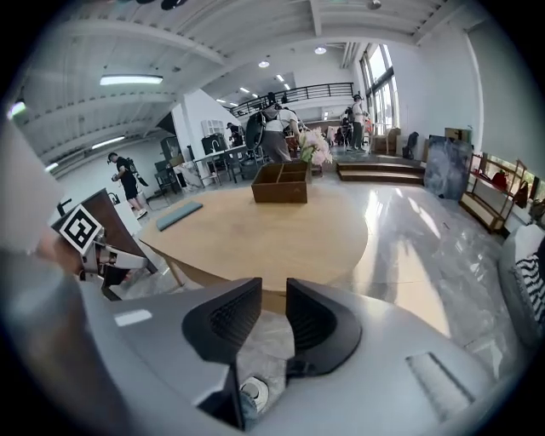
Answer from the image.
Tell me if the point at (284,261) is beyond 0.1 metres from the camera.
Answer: yes
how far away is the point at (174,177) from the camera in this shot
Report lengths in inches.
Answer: 129.9 inches
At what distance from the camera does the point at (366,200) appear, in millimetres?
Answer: 1194 millimetres
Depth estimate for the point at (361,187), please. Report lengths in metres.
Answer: 1.495 metres
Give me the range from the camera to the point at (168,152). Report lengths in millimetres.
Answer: 3404 millimetres
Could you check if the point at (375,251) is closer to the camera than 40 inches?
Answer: yes
